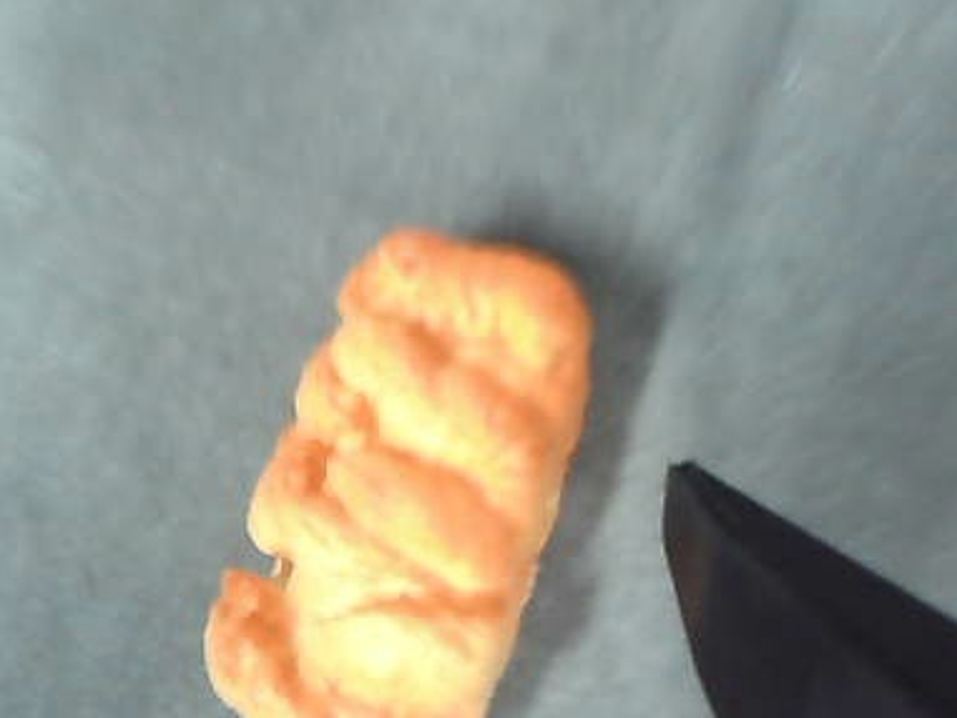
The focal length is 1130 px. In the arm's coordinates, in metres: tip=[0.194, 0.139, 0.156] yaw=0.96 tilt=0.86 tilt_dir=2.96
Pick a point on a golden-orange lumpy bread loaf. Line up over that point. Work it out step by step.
Golden-orange lumpy bread loaf: at (408, 493)
Going straight down, the gripper lands at: (596, 602)
Error right in the picture ≈ -0.024 m
Error up in the picture ≈ 0.016 m
Picture right, in the arm's axes = (cos(yaw), sin(yaw)) = (cos(0.96), sin(0.96)) = (0.574, 0.819)
Picture up, in the arm's axes = (-sin(yaw), cos(yaw)) = (-0.819, 0.574)
Move = error right × picture right + error up × picture up = -0.024 × (0.574, 0.819) + 0.016 × (-0.819, 0.574) = (-0.027, -0.010) m
New position = tip + move = (0.194, 0.139) + (-0.027, -0.010) = (0.167, 0.129) m
Distance to move = √((-0.027)² + (-0.010)²) = 0.029 m
Already lined up (within 0.02 m)? 0.029 ≥ 0.02, so no
